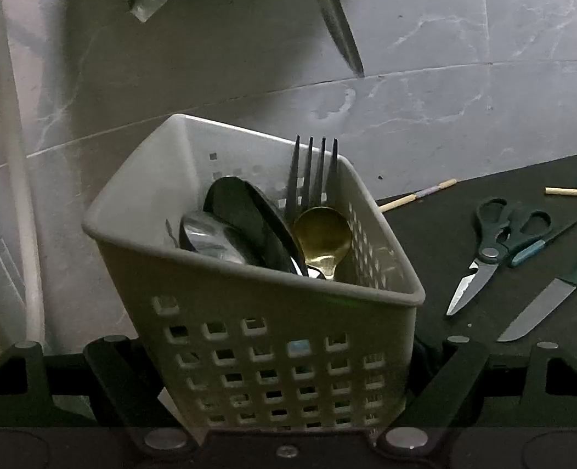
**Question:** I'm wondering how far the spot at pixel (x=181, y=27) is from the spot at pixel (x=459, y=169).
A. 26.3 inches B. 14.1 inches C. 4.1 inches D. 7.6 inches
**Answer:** B

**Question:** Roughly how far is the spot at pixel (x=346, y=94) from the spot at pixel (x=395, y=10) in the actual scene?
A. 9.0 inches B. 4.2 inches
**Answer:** B

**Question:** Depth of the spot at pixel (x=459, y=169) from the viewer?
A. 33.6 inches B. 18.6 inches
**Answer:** B

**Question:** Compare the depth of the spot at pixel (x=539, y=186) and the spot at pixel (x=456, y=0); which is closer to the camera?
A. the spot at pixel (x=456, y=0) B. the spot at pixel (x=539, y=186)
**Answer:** A

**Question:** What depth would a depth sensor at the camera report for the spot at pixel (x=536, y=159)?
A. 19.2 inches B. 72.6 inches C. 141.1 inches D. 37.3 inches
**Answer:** A

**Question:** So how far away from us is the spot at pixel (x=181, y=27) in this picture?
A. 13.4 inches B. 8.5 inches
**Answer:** A

